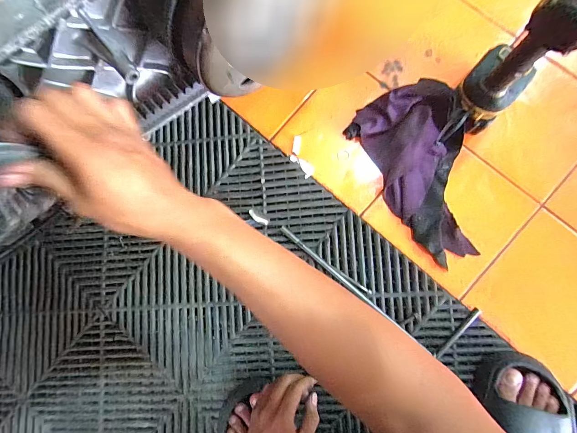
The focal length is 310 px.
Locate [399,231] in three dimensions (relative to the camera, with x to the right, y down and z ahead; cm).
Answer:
(18.0, 2.5, 51.1)

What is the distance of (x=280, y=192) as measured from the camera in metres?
0.54

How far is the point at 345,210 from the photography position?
515mm

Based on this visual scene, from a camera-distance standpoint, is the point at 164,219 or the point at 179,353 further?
the point at 179,353

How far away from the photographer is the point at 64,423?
52.2 centimetres

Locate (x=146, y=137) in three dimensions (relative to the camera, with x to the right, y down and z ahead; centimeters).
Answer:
(-15.6, -8.7, 34.5)

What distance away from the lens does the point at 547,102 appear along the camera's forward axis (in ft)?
1.69

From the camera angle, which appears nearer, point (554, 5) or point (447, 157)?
point (554, 5)

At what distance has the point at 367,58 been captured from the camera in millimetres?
551

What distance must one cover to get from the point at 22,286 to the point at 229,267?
1.734 feet

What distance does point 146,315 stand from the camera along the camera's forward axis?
0.52m

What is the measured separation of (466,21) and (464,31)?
20mm

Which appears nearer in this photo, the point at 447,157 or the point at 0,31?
the point at 0,31

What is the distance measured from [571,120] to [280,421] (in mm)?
622

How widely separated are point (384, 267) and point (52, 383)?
0.59 meters

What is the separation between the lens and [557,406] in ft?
1.39

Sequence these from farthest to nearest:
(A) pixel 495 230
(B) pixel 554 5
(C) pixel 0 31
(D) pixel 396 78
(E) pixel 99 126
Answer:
1. (D) pixel 396 78
2. (A) pixel 495 230
3. (B) pixel 554 5
4. (E) pixel 99 126
5. (C) pixel 0 31

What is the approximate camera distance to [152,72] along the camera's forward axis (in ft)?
1.12

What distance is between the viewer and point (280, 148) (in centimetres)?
53.8

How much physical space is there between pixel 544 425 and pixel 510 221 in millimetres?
270

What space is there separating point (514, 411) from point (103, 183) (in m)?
0.56

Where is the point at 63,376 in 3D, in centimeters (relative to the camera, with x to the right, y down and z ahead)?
(-38.3, 27.2, 53.3)

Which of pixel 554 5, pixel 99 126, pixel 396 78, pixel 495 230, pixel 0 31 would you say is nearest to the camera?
pixel 0 31
